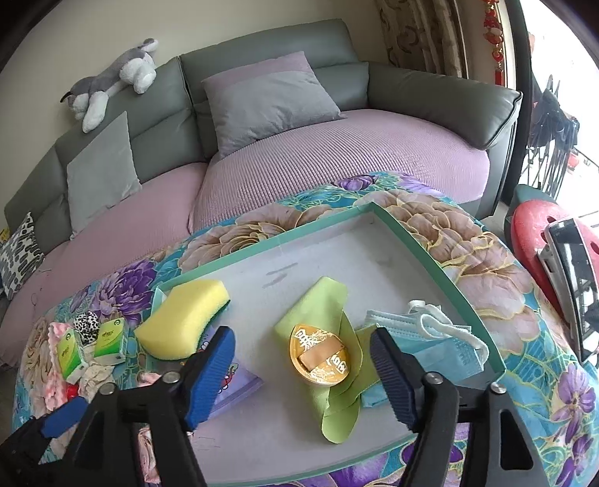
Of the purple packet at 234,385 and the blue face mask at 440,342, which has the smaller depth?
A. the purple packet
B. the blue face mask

B

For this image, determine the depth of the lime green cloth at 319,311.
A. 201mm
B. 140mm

A

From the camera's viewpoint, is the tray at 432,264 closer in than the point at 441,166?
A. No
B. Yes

B

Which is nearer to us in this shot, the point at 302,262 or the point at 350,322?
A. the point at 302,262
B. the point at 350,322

B

